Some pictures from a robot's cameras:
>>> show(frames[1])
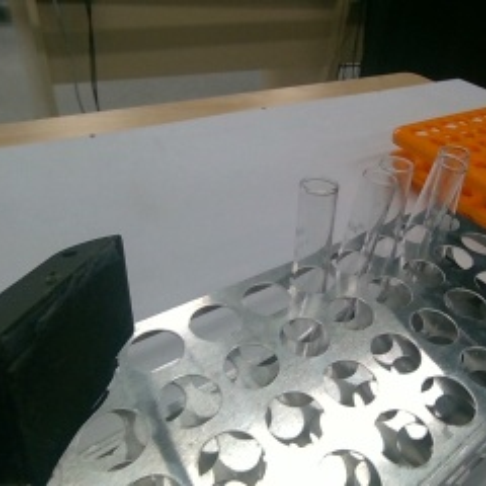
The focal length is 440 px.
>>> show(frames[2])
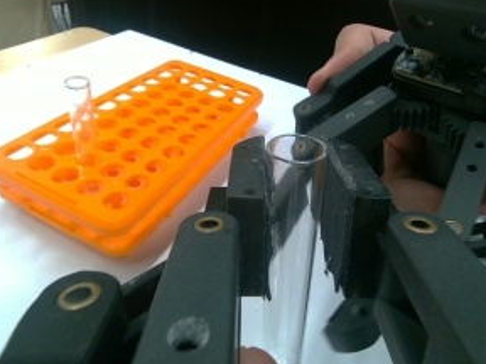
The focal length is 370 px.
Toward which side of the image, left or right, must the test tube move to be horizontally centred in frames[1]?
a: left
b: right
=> a
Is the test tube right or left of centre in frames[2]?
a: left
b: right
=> a
